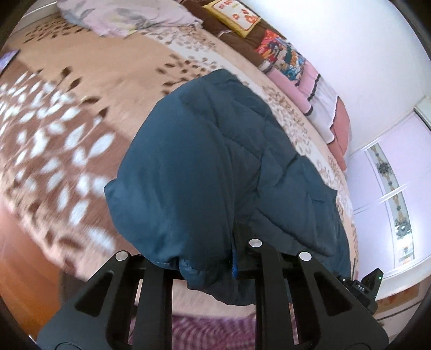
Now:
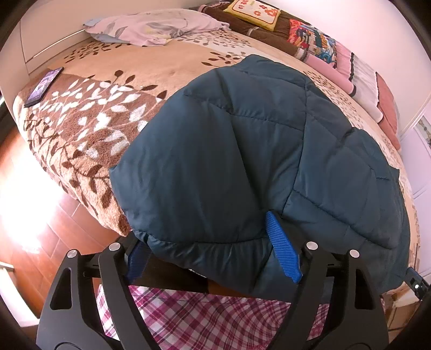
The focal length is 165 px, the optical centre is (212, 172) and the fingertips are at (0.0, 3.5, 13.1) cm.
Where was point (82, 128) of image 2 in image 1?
[21, 148]
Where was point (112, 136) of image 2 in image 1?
[48, 166]
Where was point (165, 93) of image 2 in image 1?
[105, 112]
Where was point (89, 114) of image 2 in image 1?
[27, 130]
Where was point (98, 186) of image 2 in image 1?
[40, 224]
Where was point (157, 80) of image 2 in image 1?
[102, 90]
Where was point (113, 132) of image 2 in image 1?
[48, 160]
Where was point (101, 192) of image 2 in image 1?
[45, 231]
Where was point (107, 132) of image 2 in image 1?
[44, 160]
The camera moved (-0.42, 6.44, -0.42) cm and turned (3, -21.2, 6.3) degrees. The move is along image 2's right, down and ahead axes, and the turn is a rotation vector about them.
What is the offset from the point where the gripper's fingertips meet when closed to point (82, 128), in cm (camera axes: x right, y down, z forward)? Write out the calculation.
Same point in image 1: (21, 148)
Lens distortion: too large to triangulate
Estimated depth ≈ 17.5 cm
Right of the camera ≈ -18.6 cm
Down from the camera ≈ -6.3 cm
From the fingertips = (right, down, depth) - fingertips = (-18.6, -6.3, 17.5) - (0.0, 3.5, 13.1) = (-18.6, -9.8, 4.4) cm
Would closing now pinch that exact spot? no
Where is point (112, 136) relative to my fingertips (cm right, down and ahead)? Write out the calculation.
Same point in image 1: (48, 166)
Lens distortion: too large to triangulate
Estimated depth ≈ 17.8 cm
Right of the camera ≈ -12.7 cm
Down from the camera ≈ -4.5 cm
From the fingertips = (right, down, depth) - fingertips = (-12.7, -4.5, 17.8) - (0.0, 3.5, 13.1) = (-12.7, -8.0, 4.7) cm
Would closing now pinch that exact spot? no
